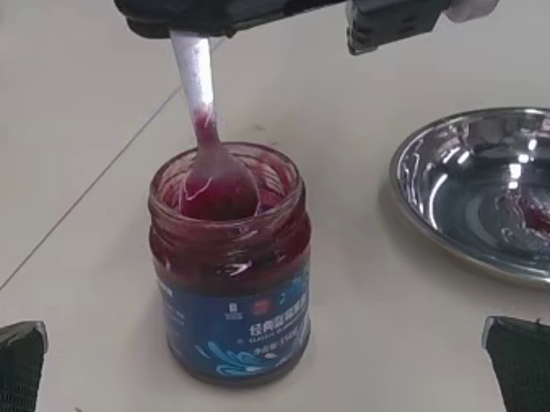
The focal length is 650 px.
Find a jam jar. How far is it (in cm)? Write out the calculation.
Position in the image: (231, 276)
Edges: (154, 267), (309, 261)
Size in pixels = √((309 - 154)² + (267 - 261)²) = 155 px
Physical size ≈ 5.3 cm
Depth = focal length · physical size / size in pixels = 650 · 5.3 / 155 = 22.2 cm
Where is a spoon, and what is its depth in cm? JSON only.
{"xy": [220, 189], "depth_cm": 21.7}
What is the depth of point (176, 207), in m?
0.219
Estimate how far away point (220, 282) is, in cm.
20.9
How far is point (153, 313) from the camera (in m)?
0.284
